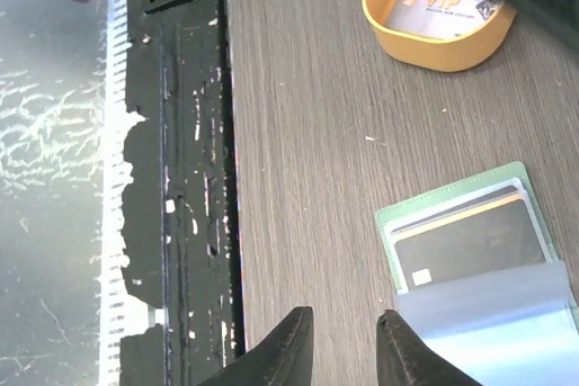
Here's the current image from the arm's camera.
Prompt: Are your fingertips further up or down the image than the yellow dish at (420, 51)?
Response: down

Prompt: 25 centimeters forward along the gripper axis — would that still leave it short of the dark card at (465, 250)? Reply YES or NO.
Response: NO

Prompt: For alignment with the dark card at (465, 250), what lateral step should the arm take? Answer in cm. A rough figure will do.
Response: 8 to the right

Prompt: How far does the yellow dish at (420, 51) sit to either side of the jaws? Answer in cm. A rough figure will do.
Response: 5 to the right

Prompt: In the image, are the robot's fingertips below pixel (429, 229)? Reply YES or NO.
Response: YES

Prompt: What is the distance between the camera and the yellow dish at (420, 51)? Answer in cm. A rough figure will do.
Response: 33

